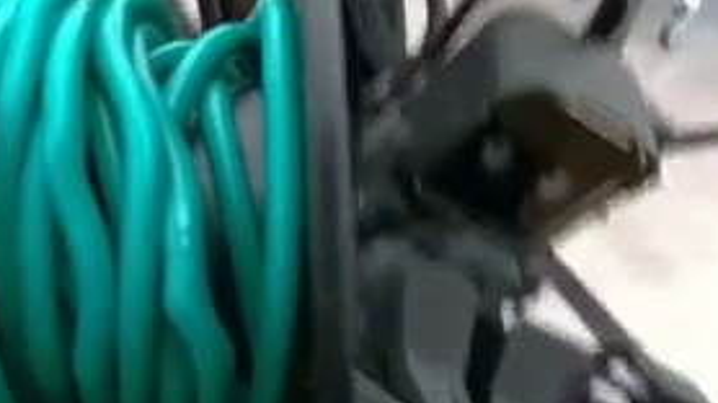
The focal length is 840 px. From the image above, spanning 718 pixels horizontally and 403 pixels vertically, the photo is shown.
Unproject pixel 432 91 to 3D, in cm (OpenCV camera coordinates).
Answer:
(1.9, -3.0, 23.6)

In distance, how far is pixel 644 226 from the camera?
2.014m

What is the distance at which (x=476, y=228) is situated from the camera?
0.773 ft

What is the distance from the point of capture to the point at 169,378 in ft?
0.243

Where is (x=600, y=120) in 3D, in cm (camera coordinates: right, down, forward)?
(5.6, -1.9, 21.3)

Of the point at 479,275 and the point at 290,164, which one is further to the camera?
the point at 479,275

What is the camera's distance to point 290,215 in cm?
7.5

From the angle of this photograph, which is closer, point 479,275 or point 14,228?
point 14,228

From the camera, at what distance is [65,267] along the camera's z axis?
3.06 inches

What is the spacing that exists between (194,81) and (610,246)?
1.926 m

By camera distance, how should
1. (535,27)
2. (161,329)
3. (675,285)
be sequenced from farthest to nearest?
1. (675,285)
2. (535,27)
3. (161,329)

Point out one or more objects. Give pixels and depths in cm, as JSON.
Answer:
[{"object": "teal windings", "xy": [34, 213], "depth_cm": 7.6}]

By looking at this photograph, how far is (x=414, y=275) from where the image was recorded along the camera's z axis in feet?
0.637

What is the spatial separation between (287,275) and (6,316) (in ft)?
0.092

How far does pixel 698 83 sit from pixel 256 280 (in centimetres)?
279.8

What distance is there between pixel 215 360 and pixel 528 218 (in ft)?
0.570

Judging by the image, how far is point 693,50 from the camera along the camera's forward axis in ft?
9.439

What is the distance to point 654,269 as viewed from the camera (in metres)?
1.885
